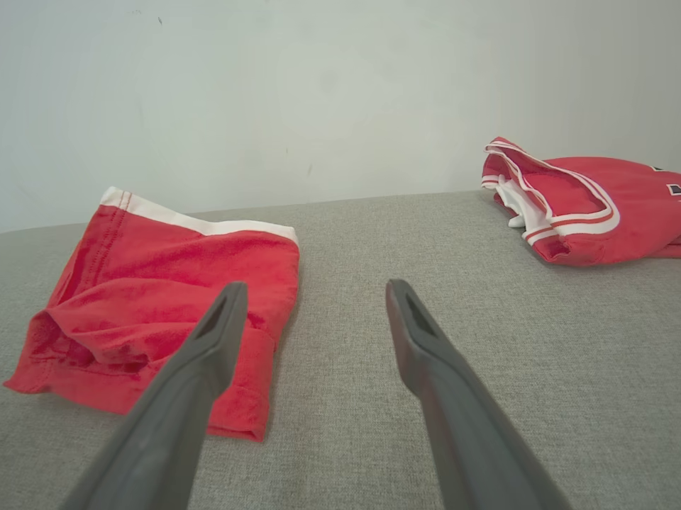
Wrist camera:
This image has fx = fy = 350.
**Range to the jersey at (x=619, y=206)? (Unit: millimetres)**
The depth is 294 millimetres.

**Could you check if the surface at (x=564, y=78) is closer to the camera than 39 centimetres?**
no

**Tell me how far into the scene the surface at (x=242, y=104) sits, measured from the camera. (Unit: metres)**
Depth: 0.578 metres.

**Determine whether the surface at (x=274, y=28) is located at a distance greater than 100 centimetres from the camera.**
no

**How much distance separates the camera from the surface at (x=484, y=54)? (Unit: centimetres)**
It's 52.5 centimetres away.

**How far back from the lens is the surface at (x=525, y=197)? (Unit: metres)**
About 0.335 metres.

